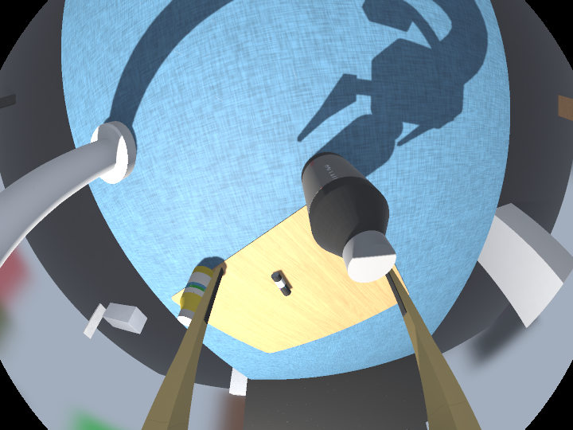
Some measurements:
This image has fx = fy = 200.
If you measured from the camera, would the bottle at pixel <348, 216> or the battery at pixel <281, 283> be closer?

The bottle

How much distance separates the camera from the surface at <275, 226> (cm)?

26.8cm

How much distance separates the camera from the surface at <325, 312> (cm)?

37.3cm

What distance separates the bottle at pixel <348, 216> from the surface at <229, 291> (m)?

0.296m

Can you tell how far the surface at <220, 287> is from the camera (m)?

0.333m

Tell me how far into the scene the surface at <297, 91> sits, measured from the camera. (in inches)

7.3in

